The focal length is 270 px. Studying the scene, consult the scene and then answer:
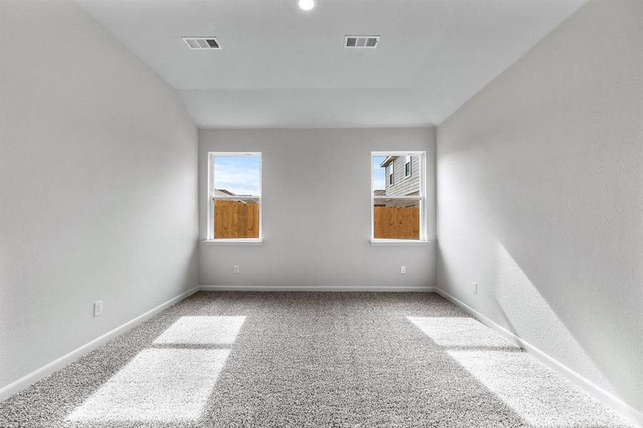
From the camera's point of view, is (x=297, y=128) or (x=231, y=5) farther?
(x=297, y=128)

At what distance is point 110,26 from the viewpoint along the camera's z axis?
232cm

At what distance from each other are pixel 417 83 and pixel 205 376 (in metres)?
3.60

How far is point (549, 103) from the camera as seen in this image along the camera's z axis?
2062mm

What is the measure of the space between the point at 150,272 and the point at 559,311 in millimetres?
3731

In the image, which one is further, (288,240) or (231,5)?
(288,240)

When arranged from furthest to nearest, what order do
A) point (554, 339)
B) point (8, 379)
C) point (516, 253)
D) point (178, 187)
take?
point (178, 187), point (516, 253), point (554, 339), point (8, 379)

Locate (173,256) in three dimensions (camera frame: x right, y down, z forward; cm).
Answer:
(-186, 54, 342)

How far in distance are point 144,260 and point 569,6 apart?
13.6ft

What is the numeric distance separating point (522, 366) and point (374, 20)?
296 centimetres

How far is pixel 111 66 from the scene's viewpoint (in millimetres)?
2424

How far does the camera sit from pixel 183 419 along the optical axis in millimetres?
1501

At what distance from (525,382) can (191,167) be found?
4233mm

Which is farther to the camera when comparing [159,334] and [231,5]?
[159,334]

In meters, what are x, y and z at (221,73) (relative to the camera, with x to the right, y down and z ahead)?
(-1.12, -1.57, 3.03)

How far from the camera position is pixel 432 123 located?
3.97 m

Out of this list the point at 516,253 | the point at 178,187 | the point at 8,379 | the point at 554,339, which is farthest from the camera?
the point at 178,187

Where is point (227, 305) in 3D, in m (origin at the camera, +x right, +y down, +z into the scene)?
(-1.19, 1.15, 3.42)

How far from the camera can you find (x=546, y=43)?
2078mm

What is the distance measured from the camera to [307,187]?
4.10 m

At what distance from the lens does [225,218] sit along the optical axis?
13.9 ft

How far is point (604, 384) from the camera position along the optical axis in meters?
1.66

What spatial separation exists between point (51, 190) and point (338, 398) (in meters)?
2.38
